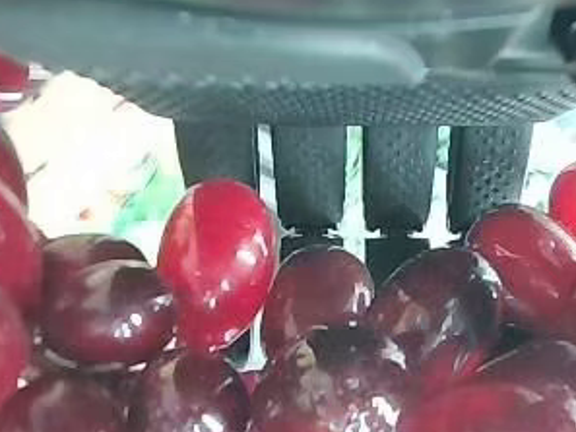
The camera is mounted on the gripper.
<question>What depth would a depth sensor at the camera report for point 12,324? Answer in cm. Use a full sentence.</question>
<answer>From where the picture was taken, point 12,324 is about 8.5 cm away.</answer>
<question>Is point 330,62 less than 5 cm from the camera?</question>
<answer>nope</answer>
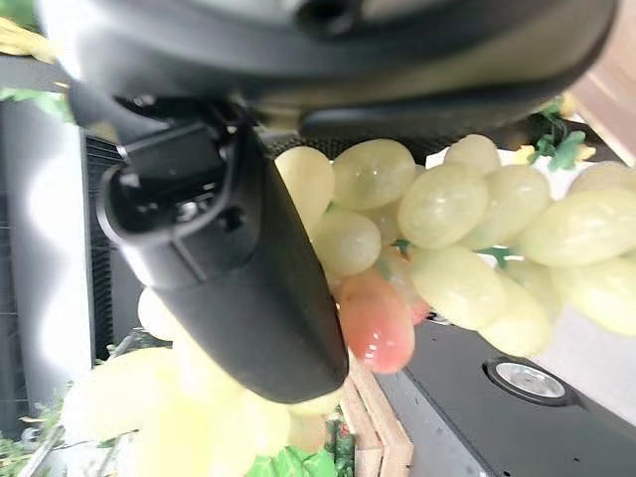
<question>What depth would a depth sensor at the camera report for point 295,234? Answer in cm. Use a full sentence.</question>
<answer>From where the picture was taken, point 295,234 is about 6.3 cm away.</answer>
<question>Is point 243,353 less than 10 cm from the camera?</question>
<answer>yep</answer>
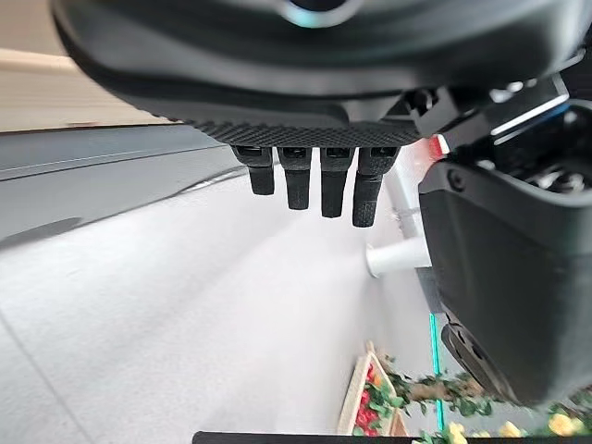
<question>What depth would a depth sensor at the camera report for point 178,225? Answer in cm. Use a full sentence.</question>
<answer>From where the picture was taken, point 178,225 is about 75.7 cm away.</answer>
<question>Is point 238,256 less than 50 cm from the camera?</question>
<answer>nope</answer>
